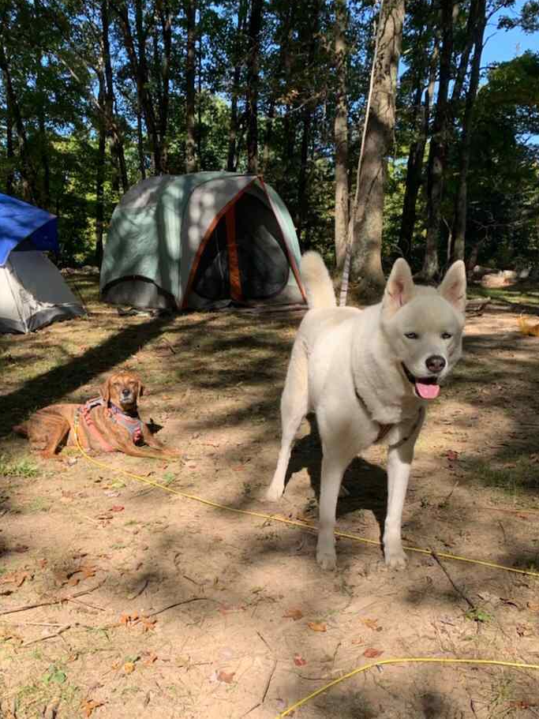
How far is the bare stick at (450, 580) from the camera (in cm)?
256.8
